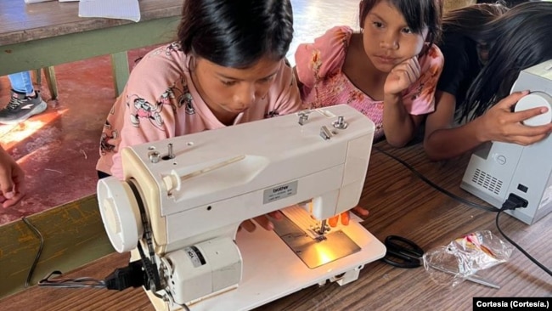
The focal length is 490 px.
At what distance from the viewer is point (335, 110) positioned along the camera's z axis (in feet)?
2.74

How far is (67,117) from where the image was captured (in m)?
2.92

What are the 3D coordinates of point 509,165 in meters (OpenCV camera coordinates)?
(0.49, 0.02, 1.02)

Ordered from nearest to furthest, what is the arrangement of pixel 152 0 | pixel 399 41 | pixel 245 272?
pixel 245 272 → pixel 399 41 → pixel 152 0

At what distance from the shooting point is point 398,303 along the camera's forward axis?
0.80m

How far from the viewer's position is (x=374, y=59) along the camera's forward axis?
4.16ft

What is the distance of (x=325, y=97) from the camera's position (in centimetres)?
137

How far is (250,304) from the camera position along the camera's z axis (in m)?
0.74

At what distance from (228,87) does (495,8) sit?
88 cm

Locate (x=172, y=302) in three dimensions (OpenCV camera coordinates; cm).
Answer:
(-15, 21, 68)

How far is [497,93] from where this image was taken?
4.00ft

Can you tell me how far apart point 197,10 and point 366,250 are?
50 centimetres

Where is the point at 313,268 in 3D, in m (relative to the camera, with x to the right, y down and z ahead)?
(0.06, 0.19, 0.81)

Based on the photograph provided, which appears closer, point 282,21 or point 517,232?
point 282,21

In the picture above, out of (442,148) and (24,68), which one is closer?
(442,148)

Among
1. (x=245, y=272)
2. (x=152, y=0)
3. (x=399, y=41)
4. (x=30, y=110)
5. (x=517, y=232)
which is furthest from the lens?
(x=30, y=110)

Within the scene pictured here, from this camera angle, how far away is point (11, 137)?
106 inches

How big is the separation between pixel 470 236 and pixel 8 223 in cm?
91

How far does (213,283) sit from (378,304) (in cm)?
30

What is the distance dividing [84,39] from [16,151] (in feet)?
3.66

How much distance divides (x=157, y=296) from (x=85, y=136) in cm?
226

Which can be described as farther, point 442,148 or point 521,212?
point 442,148

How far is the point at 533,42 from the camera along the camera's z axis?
109 centimetres
